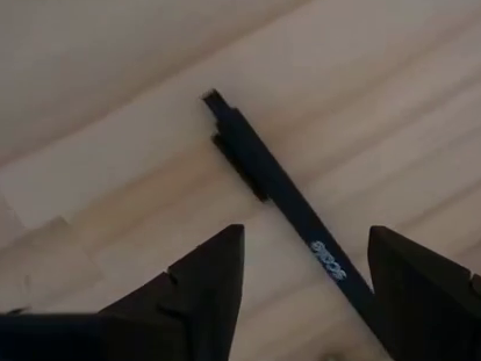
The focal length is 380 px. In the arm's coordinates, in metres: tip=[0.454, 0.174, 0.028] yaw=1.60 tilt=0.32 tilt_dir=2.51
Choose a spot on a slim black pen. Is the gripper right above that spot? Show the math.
Slim black pen: at (286, 195)
Where the gripper would land: (288, 225)
Error right in the picture ≈ -0.001 m
Error up in the picture ≈ 0.011 m
Picture right, in the arm's axes = (cos(yaw), sin(yaw)) = (cos(1.60), sin(1.60)) = (-0.029, 1.000)
Picture up, in the arm's axes = (-sin(yaw), cos(yaw)) = (-1.000, -0.029)
Move = error right · picture right + error up · picture up = -0.001 · (-0.029, 1.000) + 0.011 · (-1.000, -0.029) = (-0.011, -0.001) m
Target = tip + move = (0.454, 0.174) + (-0.011, -0.001) = (0.443, 0.173) m
Distance to move = √((-0.011)² + (-0.001)²) = 0.011 m
Lined up (within 0.02 m)? 0.011 < 0.02, so yes
